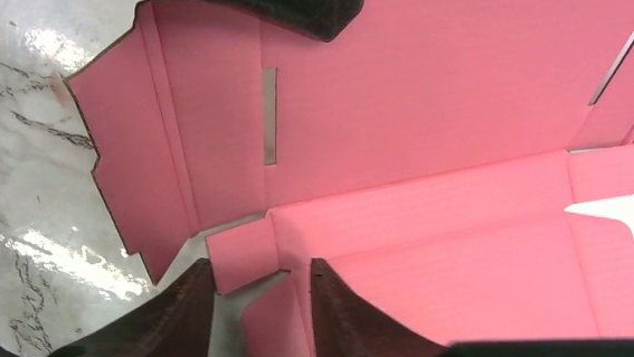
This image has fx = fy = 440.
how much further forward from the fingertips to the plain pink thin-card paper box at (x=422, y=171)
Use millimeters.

Approx. 35 millimeters.

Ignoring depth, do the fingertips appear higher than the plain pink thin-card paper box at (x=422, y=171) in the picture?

No.

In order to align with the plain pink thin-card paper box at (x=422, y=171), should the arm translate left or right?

Going by the photo, right.

